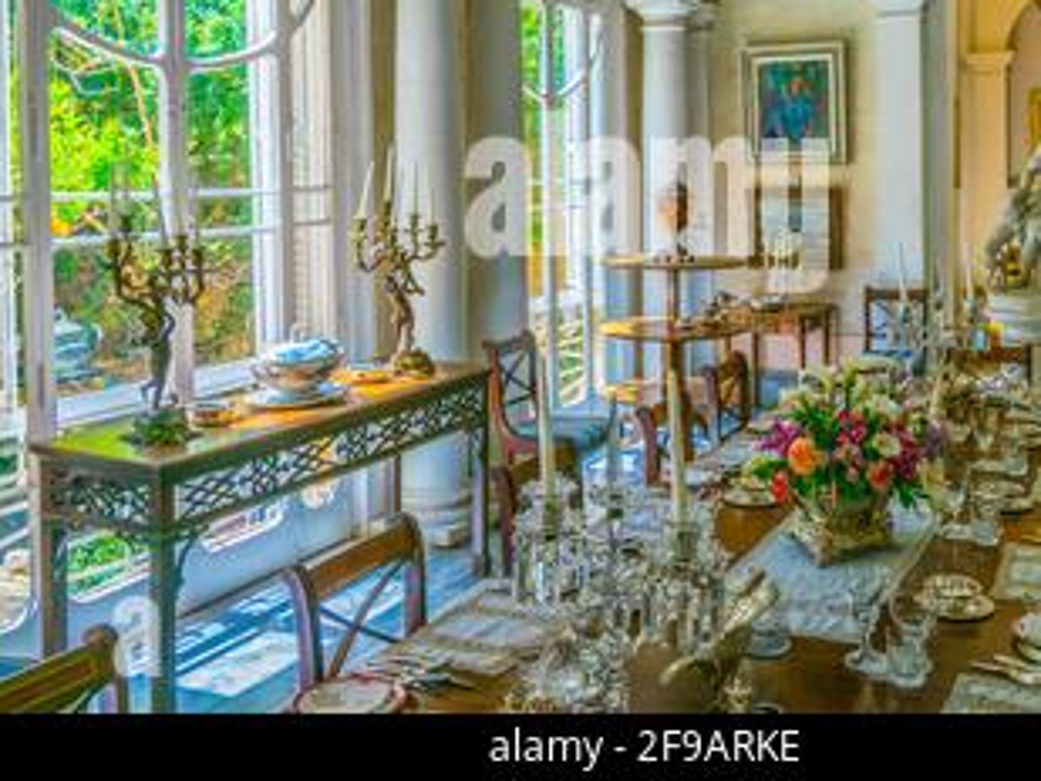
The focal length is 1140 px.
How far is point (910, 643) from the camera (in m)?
2.27
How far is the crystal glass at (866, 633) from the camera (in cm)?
231.2
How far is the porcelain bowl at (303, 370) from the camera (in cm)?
414.1
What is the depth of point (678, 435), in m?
2.12
